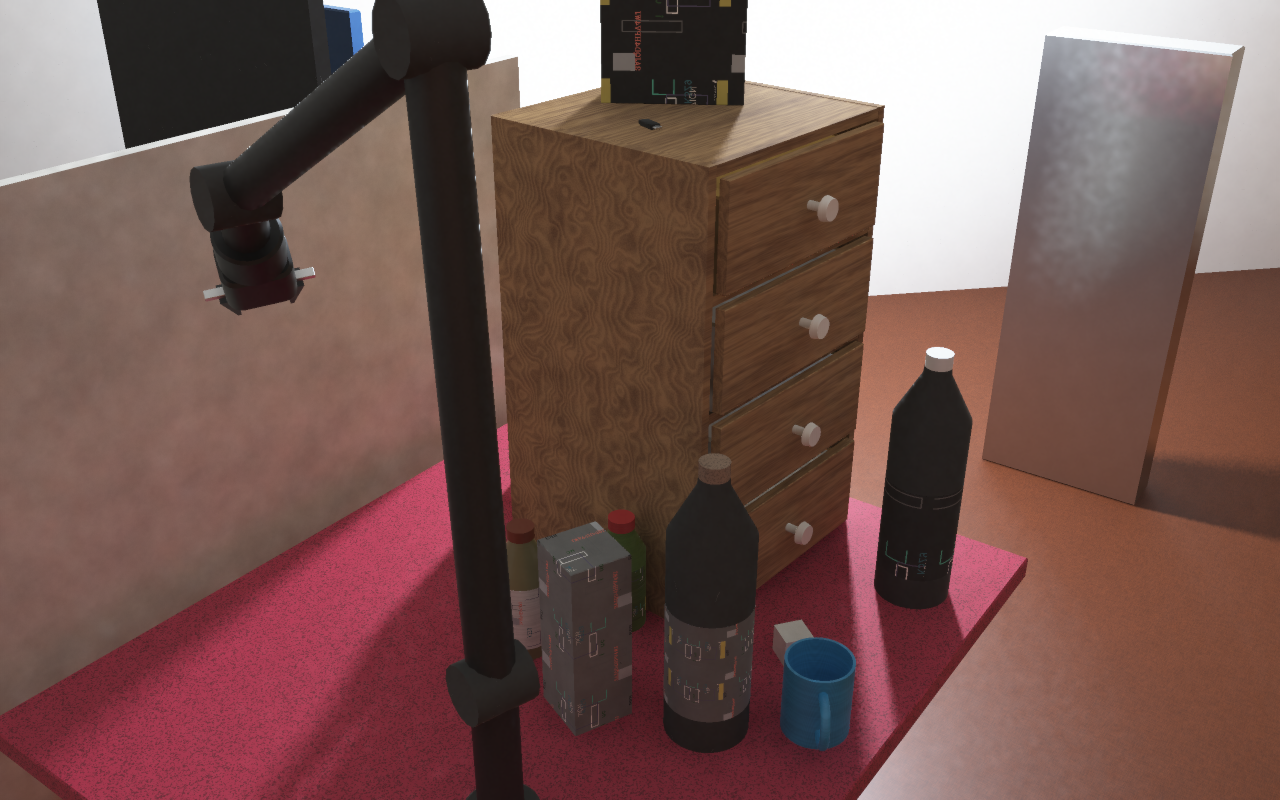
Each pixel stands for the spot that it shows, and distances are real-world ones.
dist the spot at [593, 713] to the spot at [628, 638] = 0.3ft
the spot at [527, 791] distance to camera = 3.7ft
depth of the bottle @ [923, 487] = 4.4ft
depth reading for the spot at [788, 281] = 4.2ft
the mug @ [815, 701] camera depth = 3.9ft
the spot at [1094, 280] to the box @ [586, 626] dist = 6.9ft
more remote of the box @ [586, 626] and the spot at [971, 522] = the spot at [971, 522]
